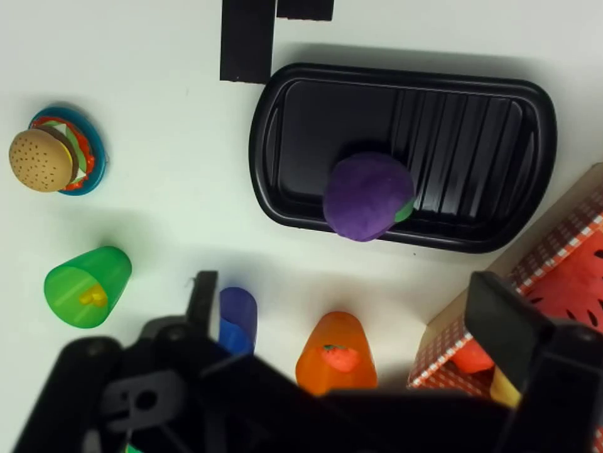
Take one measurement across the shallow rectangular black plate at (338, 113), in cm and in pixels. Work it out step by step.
True size ~ 26.0 cm
Edges: (249, 147), (552, 171)
Size in the image = sqrt((552 - 249)**2 + (171 - 147)**2) = 304 px
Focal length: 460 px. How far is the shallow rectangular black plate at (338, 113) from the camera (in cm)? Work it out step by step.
Distance from the camera = focal length * true size / size in the image = 460 * 26.0 / 304 = 39.3 cm
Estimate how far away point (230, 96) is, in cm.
45.3
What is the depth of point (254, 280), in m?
0.527
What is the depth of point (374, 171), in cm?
39.3
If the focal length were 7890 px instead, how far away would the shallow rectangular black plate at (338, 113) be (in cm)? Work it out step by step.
Distance from the camera = focal length * true size / size in the image = 7890 * 26.0 / 304 = 674.8 cm
